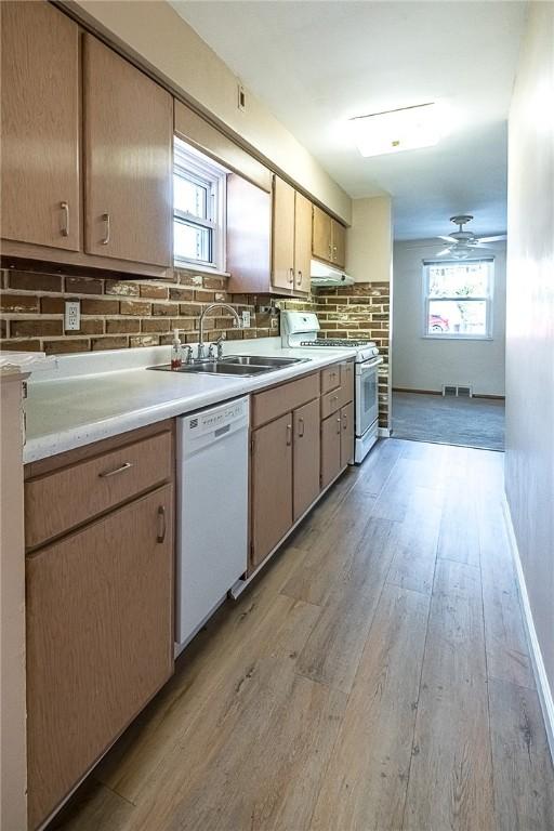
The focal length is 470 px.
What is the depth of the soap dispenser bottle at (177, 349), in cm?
239.0
